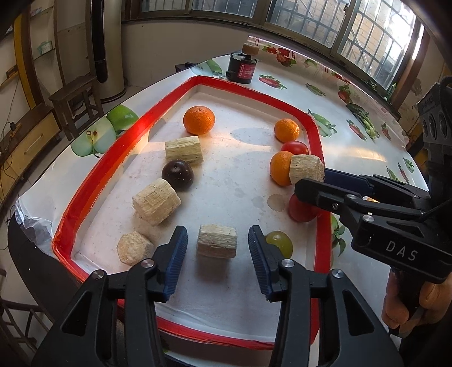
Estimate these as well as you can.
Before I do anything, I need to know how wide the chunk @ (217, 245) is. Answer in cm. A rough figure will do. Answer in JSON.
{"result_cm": 3}
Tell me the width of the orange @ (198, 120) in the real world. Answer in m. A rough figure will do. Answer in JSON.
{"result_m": 0.04}
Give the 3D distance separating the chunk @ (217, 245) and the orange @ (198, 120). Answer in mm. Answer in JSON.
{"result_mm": 130}
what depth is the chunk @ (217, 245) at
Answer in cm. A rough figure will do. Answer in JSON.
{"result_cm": 11}
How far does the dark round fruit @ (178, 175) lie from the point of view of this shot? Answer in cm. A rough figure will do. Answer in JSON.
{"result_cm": 14}
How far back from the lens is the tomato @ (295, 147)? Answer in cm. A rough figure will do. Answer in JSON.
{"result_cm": 18}
